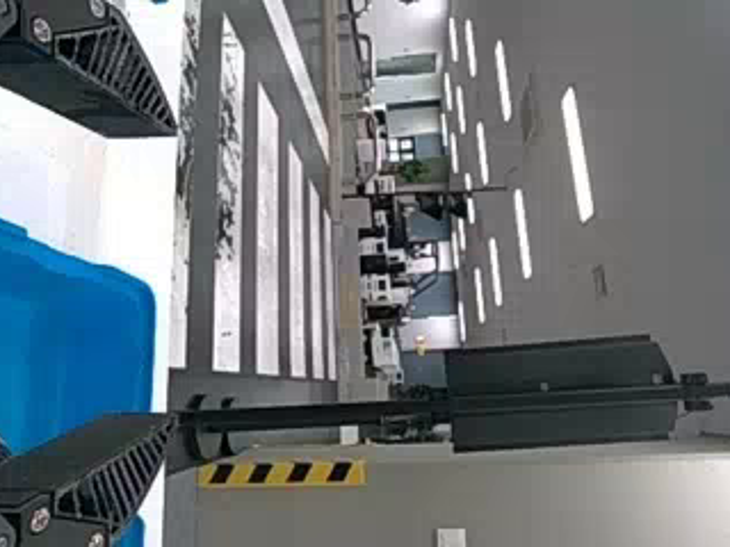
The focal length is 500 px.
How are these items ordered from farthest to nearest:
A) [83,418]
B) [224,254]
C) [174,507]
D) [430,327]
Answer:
[430,327]
[224,254]
[174,507]
[83,418]

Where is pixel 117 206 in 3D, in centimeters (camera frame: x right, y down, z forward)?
(-27.4, -7.4, 54.0)

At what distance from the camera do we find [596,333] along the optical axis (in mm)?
4453

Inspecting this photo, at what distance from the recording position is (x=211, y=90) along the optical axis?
2.806 meters

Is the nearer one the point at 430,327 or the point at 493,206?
the point at 493,206

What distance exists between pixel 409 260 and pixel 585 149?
4.065 m

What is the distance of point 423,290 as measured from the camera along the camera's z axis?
8.328 meters

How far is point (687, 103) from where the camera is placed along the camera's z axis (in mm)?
2863

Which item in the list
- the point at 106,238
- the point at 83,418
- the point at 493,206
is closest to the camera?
the point at 83,418

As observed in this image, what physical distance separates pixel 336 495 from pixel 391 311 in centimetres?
613.5

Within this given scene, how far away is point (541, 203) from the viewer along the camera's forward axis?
586.0 centimetres

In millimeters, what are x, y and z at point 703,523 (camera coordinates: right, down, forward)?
(1400, 1035, 2061)

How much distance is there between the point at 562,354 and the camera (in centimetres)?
167.6

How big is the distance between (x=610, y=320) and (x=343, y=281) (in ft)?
13.417

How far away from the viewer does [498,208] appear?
284.94 inches

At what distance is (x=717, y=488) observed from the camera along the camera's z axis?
2.081 metres

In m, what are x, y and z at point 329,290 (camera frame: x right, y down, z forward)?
(-0.464, 0.222, 6.457)

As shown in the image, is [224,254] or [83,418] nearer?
[83,418]

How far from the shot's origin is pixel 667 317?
3.227m

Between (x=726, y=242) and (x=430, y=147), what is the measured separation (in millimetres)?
5605

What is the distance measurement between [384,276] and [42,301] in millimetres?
7800

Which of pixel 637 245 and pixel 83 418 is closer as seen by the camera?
pixel 83 418

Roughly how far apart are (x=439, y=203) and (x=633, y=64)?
3768mm
